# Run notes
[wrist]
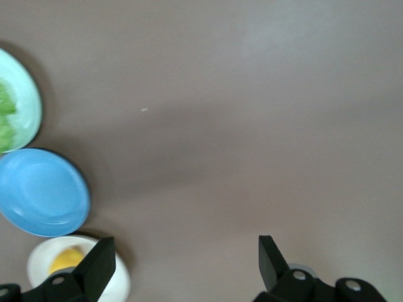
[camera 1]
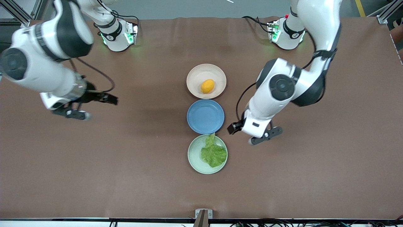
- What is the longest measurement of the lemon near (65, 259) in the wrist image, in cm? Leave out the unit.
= 6.8
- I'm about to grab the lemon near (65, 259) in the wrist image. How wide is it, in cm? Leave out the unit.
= 3.5
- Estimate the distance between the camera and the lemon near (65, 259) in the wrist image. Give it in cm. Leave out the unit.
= 50.2
